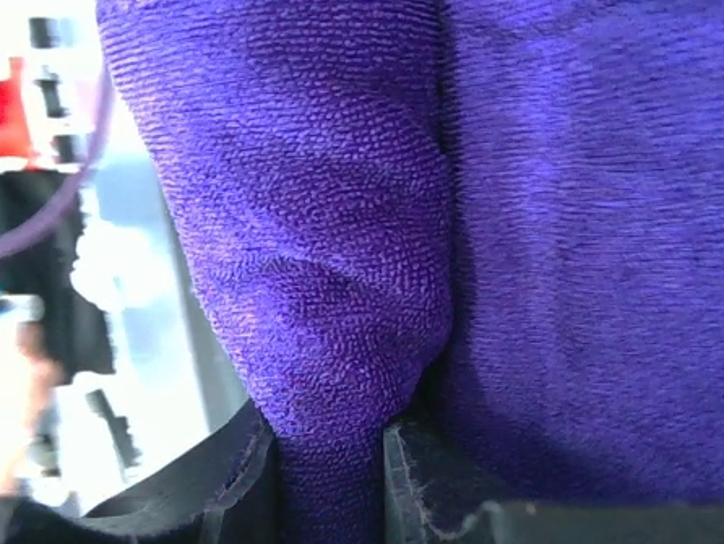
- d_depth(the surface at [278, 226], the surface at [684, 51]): 3.1 centimetres
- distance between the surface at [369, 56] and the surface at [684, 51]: 4.7 centimetres
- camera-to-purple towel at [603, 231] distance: 8.6 centimetres
